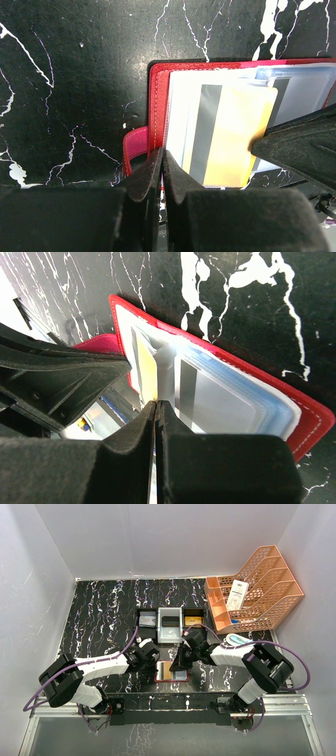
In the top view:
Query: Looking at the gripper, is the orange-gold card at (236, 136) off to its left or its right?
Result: right
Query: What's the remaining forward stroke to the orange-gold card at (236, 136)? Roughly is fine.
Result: 7 millimeters
